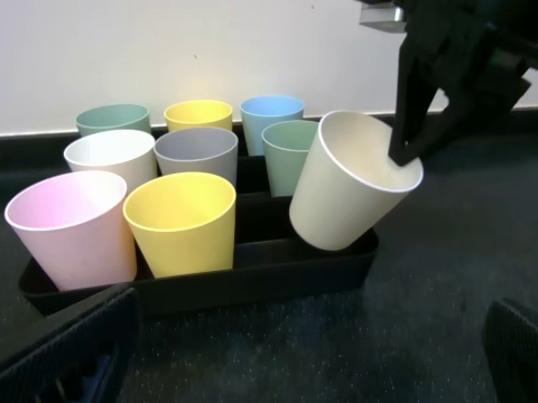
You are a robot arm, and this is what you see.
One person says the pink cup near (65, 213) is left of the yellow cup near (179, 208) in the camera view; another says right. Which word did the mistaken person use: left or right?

right

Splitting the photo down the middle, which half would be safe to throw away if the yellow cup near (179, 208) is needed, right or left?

right

